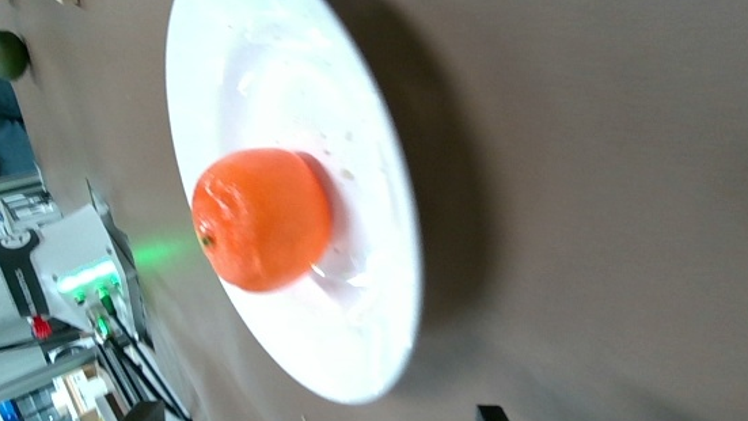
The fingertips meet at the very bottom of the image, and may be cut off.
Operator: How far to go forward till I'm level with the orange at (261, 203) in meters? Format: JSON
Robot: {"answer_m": 0.086}
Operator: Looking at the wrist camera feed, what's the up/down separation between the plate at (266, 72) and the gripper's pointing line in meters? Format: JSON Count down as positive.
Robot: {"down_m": -0.125}
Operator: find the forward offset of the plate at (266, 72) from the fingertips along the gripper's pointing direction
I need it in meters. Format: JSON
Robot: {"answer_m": 0.125}
